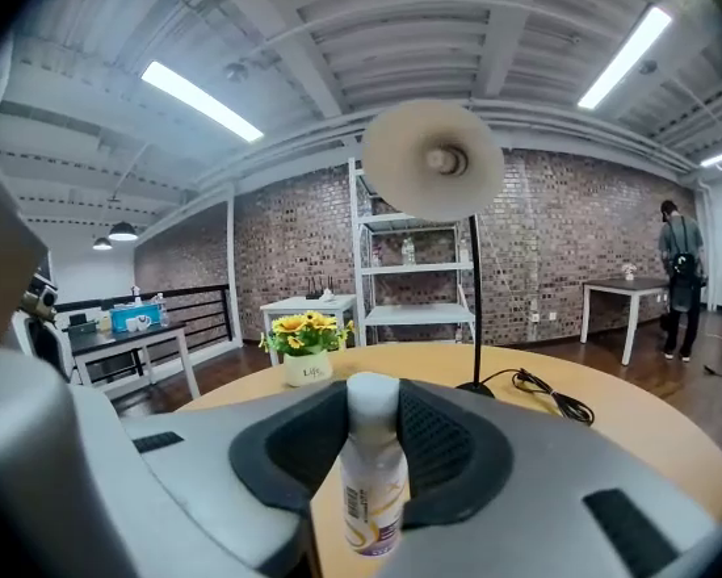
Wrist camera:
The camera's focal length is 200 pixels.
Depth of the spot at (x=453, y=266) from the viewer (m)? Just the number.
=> 1.45
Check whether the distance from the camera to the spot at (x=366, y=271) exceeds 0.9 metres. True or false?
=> True
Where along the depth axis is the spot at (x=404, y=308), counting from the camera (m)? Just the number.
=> 2.03
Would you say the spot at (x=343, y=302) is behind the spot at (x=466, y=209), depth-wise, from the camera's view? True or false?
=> True
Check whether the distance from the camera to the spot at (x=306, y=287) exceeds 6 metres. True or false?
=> False
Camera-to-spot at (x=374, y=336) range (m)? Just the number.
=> 2.27
